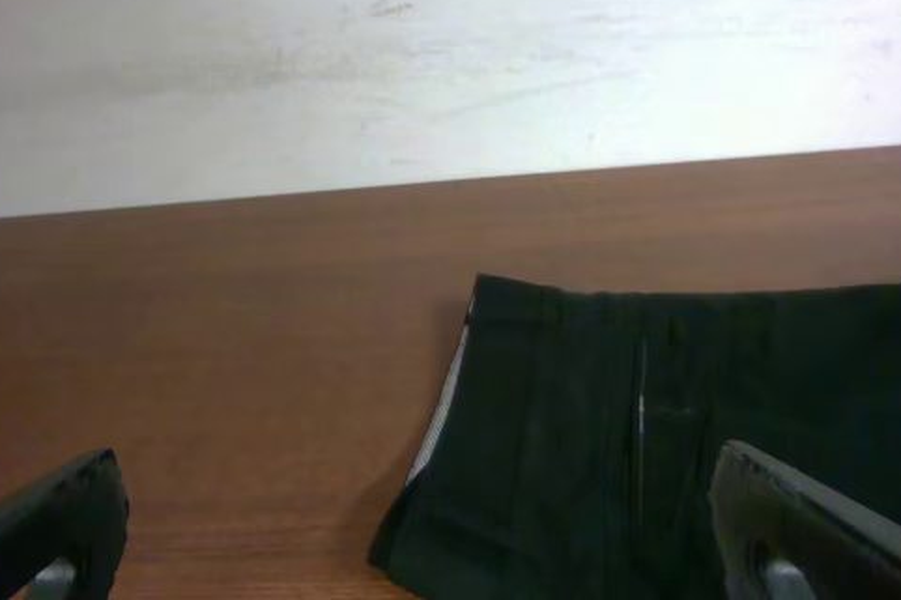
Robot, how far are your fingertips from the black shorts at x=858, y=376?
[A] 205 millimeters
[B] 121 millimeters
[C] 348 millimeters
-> [C]
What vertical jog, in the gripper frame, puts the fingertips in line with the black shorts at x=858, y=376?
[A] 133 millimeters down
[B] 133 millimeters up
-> [A]
